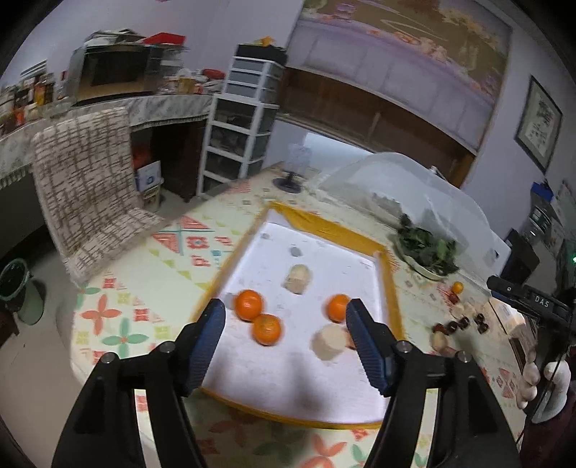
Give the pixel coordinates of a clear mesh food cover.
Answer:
[403, 183]

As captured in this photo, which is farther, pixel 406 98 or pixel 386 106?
pixel 386 106

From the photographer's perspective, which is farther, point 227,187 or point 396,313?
point 227,187

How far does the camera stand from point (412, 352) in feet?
0.22

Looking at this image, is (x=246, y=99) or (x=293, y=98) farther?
(x=293, y=98)

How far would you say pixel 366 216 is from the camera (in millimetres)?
575

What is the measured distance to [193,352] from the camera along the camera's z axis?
7.1cm

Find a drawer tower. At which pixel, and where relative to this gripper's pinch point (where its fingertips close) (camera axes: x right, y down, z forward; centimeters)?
[241,119], offset (-30.0, -87.2, 116.5)

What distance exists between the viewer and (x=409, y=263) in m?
0.45

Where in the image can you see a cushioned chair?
(86, 187)

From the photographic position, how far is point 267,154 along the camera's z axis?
1.63 m

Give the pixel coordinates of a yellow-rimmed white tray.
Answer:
(388,291)

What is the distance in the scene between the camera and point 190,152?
1.45 m

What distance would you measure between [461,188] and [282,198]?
1.50m

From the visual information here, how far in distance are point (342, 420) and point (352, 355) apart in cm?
8.6

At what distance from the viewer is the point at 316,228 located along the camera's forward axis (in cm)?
39.8

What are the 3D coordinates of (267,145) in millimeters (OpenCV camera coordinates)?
(-144, -752, 1575)

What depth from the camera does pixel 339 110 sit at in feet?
4.59

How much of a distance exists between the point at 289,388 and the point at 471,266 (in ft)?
2.15

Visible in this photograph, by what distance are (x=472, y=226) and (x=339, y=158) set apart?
663 millimetres

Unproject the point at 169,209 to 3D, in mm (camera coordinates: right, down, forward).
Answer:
(-880, -263, 1491)
